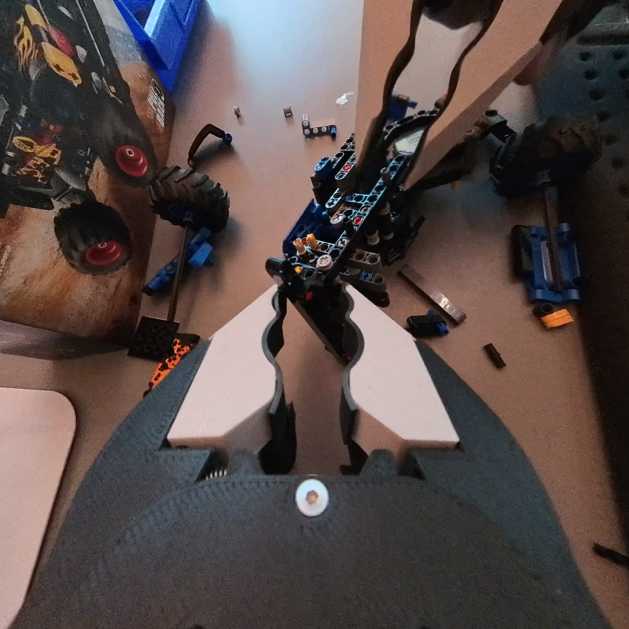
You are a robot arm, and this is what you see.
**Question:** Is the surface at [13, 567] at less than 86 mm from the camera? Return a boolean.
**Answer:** False

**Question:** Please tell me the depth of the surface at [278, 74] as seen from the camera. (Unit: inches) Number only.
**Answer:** 10.9

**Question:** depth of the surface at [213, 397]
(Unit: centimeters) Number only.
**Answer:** 7.3

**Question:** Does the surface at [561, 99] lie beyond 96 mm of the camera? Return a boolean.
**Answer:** True

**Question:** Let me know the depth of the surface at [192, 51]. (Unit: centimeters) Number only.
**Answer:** 30.8

